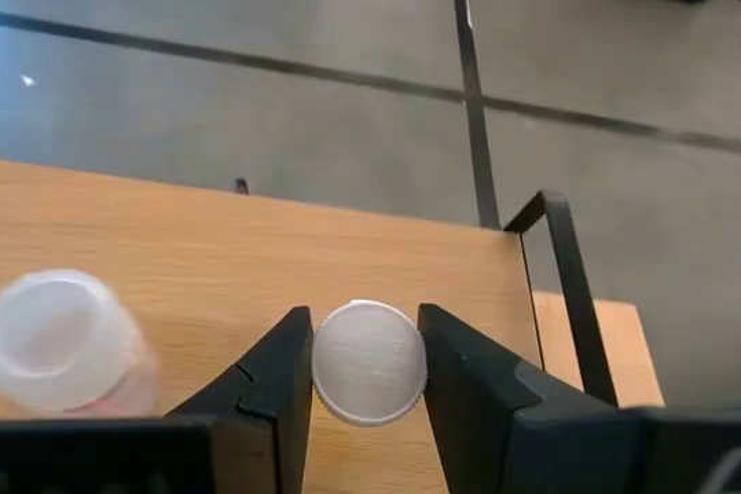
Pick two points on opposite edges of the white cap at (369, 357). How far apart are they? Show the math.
Real size ≈ 2.6 cm
Edge pixels: (369, 300), (369, 425)
Size in pixels = 425 - 300 = 125 px
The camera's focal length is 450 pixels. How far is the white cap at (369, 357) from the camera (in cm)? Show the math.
Depth = focal length · real size / size in pixels = 450 · 2.6 / 125 = 9.4 cm
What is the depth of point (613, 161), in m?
1.628
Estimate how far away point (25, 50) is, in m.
1.387
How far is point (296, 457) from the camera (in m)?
0.079
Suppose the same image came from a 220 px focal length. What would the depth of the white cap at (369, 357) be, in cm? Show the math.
Depth = focal length · real size / size in pixels = 220 · 2.6 / 125 = 4.6 cm
